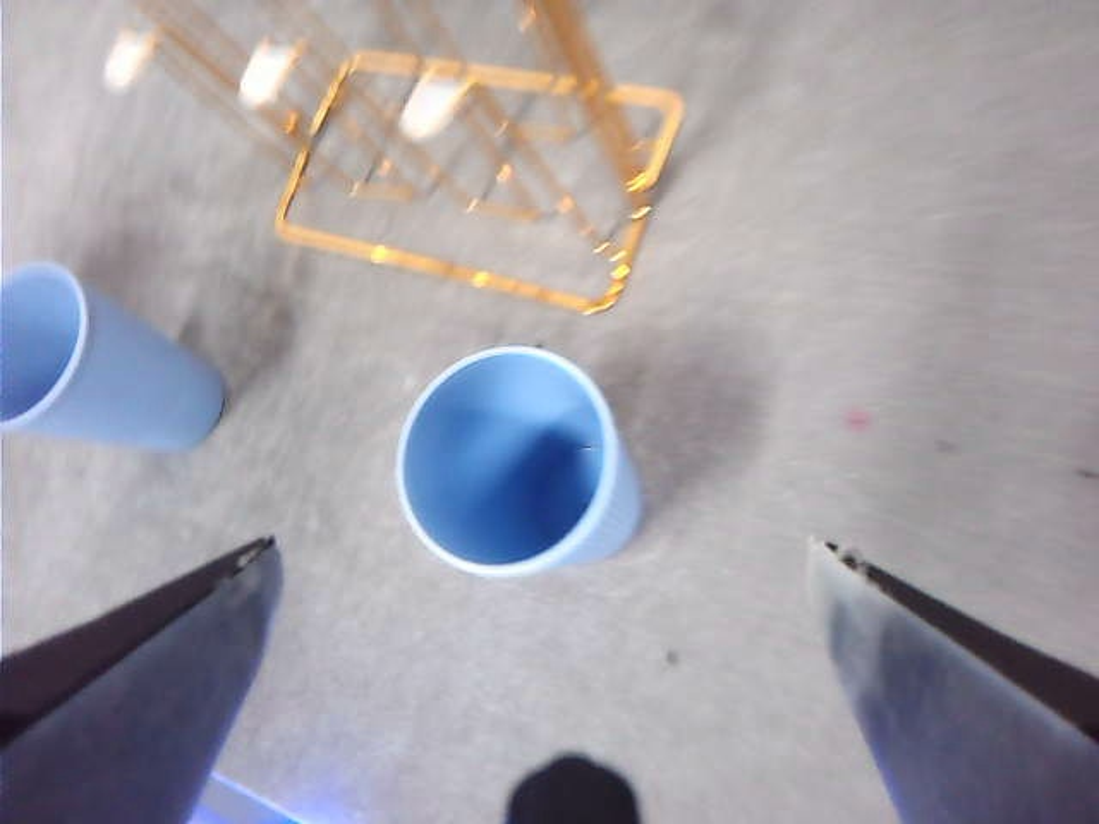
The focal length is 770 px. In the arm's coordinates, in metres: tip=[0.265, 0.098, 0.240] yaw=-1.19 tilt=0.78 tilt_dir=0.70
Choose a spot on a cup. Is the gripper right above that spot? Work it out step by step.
Cup: at (510, 462)
Going straight down, the gripper lands at: (706, 645)
Error right in the image ~ -0.079 m
Error up in the image ~ 0.076 m
Image right, in the arm's axes = (cos(yaw), sin(yaw)) = (cos(-1.19), sin(-1.19)) = (0.372, -0.928)
Image up, in the arm's axes = (-sin(yaw), cos(yaw)) = (0.928, 0.372)
Move = error right * image right + error up * image up = -0.079 * (0.372, -0.928) + 0.076 * (0.928, 0.372) = (0.041, 0.102) m
Target = tip + move = (0.265, 0.098) + (0.041, 0.102) = (0.306, 0.200) m
Length of the move = sqrt(0.041**2 + 0.102**2) = 0.110 m
Lined up (within 0.02 m)? 0.110 >= 0.02, so no
